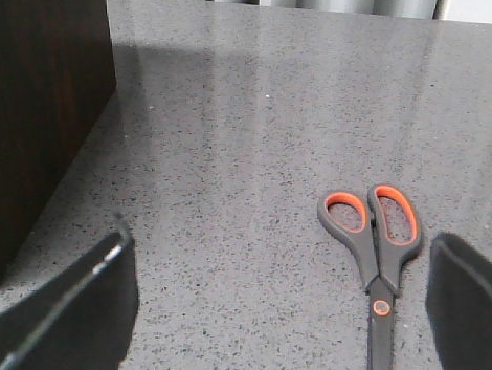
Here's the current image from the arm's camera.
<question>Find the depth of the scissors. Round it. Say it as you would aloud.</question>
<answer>Thirty-six centimetres</answer>
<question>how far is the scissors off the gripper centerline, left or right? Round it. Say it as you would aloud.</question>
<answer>Seven centimetres to the right</answer>
